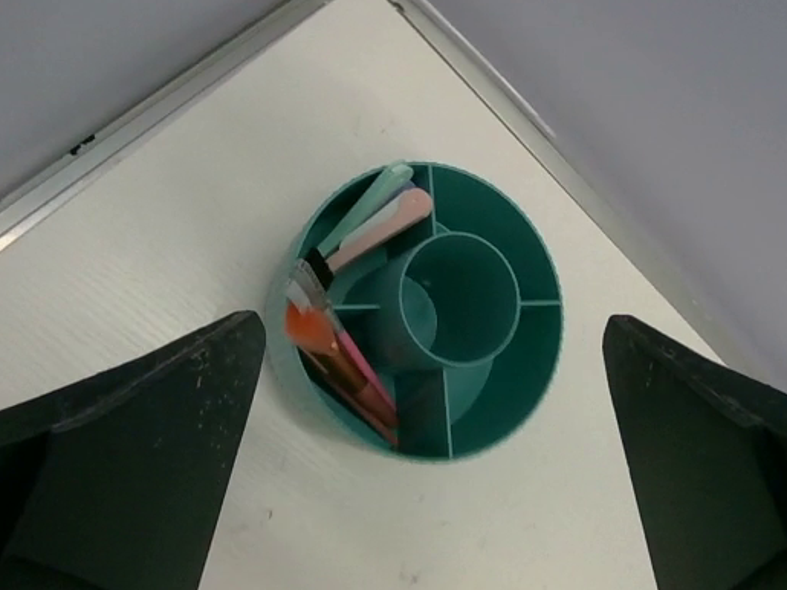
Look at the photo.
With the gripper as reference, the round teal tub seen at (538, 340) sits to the right.
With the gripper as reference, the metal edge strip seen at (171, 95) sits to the left.
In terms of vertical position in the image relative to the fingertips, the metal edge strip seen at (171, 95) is further up.
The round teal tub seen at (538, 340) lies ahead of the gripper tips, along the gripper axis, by 0.09 metres.
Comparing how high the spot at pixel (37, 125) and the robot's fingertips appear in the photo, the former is higher.
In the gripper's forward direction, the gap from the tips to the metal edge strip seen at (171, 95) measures 0.22 metres.
